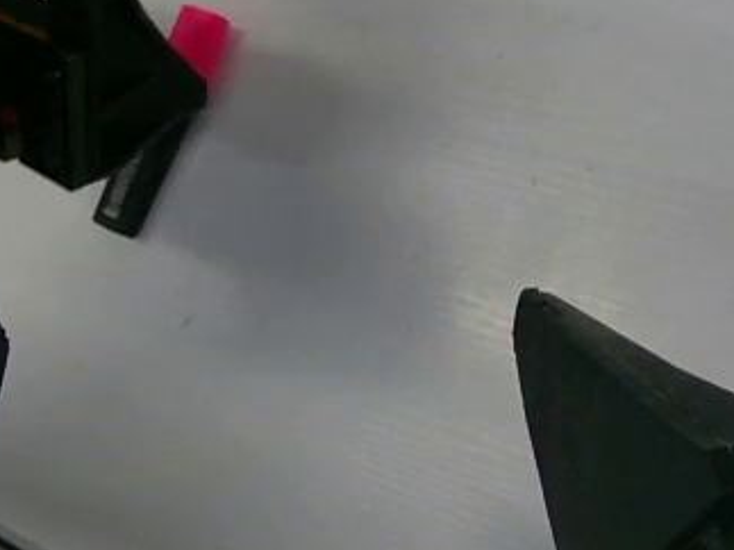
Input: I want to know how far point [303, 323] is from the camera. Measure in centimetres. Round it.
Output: The camera is 34 centimetres from point [303, 323].
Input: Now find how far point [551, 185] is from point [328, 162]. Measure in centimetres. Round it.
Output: Looks like 9 centimetres.
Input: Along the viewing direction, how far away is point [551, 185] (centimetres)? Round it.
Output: Maybe 32 centimetres.
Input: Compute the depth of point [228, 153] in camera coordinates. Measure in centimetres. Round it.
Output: I'd say 37 centimetres.
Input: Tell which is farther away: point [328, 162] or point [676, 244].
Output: I think point [328, 162].
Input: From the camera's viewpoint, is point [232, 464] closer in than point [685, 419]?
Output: No.
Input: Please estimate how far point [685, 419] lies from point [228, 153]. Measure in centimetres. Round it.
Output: The distance is about 30 centimetres.
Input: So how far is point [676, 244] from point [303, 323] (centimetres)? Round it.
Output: That's roughly 14 centimetres.
